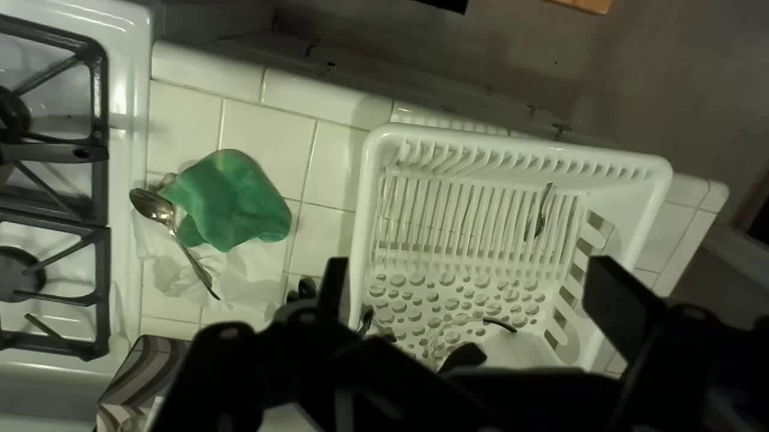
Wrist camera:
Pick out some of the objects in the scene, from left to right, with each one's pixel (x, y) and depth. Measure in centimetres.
- black pan handle: [48, 152], 47.4 cm
- white gas stove: [74, 76], 51.3 cm
- metal spoon: [152, 206], 55.0 cm
- green cloth: [228, 201], 55.9 cm
- white paper towel: [247, 278], 62.2 cm
- white dish rack: [459, 237], 61.8 cm

